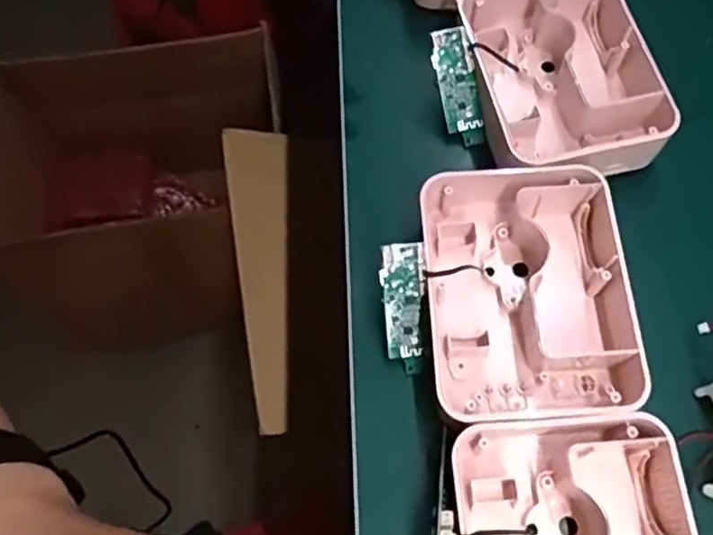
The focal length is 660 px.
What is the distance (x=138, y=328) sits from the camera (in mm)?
915

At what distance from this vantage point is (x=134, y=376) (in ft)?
3.132

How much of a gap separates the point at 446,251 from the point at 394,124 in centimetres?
8.9

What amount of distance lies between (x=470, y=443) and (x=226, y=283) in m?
0.611

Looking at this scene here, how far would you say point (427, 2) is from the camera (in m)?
0.422

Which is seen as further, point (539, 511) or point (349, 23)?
point (349, 23)

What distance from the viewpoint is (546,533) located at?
12.49 inches

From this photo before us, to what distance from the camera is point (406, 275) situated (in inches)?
13.26

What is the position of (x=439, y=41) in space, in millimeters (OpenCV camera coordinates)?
(49, -133, 376)

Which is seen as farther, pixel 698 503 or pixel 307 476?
pixel 307 476

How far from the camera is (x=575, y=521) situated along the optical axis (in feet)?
1.042

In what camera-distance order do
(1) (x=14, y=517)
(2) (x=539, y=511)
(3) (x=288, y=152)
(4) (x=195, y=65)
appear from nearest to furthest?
1. (1) (x=14, y=517)
2. (2) (x=539, y=511)
3. (3) (x=288, y=152)
4. (4) (x=195, y=65)

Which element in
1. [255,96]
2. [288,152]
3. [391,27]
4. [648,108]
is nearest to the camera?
[648,108]

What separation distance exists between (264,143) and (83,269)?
263 mm

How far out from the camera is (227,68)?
93.8cm

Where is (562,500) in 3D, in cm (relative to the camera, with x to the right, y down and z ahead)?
(9.8, 10.9, 31.9)

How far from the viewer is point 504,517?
1.043 ft

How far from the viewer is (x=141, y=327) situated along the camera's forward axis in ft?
2.995

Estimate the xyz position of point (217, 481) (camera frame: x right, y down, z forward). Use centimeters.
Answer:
(-19.4, 29.9, 97.7)

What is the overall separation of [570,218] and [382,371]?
13.5 cm

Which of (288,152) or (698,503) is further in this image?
(288,152)

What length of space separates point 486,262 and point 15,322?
70.2cm

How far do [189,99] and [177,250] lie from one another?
287 mm
